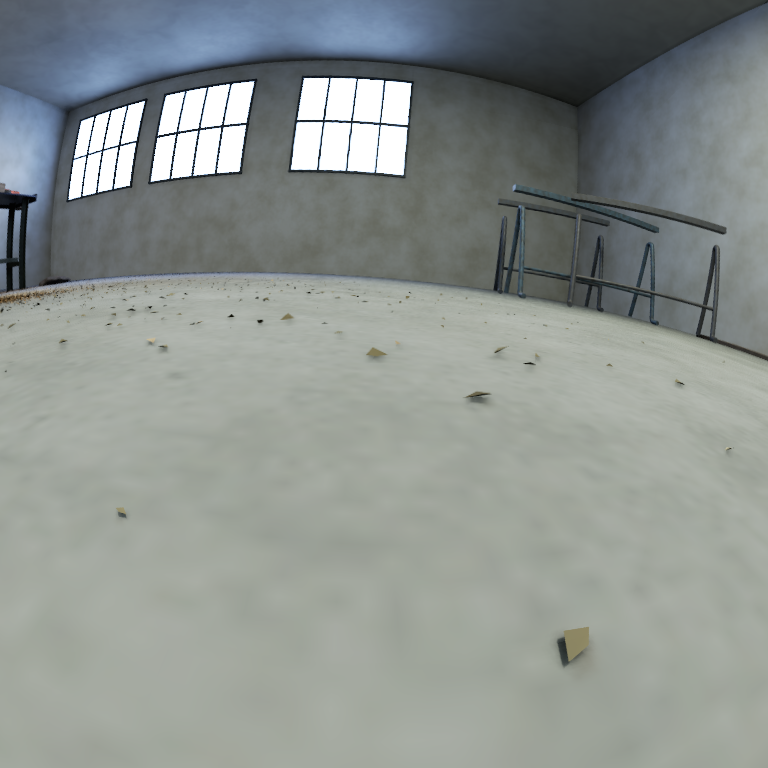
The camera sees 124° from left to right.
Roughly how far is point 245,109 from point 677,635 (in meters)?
5.229

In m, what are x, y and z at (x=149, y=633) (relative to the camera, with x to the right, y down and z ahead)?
(-0.032, 0.034, 0.032)

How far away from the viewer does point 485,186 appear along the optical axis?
387.3cm

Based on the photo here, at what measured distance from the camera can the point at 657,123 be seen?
213.4 cm

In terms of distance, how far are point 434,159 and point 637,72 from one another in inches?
111.96

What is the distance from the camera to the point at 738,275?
5.382ft

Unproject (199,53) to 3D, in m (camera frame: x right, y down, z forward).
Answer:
(-2.321, -4.158, 2.633)

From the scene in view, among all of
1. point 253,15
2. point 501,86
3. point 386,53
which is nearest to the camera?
point 253,15

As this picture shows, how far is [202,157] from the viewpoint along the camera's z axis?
3.539 metres

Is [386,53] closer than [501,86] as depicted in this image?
Yes

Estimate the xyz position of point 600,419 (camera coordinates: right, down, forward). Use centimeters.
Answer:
(8.8, 1.4, 12.5)

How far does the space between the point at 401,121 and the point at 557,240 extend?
2.552 meters

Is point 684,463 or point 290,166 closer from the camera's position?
point 684,463

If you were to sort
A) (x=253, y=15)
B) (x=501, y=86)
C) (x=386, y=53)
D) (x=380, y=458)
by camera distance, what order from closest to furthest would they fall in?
(x=380, y=458) → (x=253, y=15) → (x=386, y=53) → (x=501, y=86)

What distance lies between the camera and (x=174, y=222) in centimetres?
378.7

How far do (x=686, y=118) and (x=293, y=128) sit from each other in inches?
172.16

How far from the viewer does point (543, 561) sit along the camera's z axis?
5.4 centimetres

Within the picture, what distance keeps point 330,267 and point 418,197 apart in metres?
1.386

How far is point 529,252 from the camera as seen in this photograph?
4.153m

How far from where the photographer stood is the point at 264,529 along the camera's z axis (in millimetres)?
58

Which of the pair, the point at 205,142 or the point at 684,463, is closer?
the point at 684,463

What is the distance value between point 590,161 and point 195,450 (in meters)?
5.252

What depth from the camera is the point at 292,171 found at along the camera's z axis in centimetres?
368.9
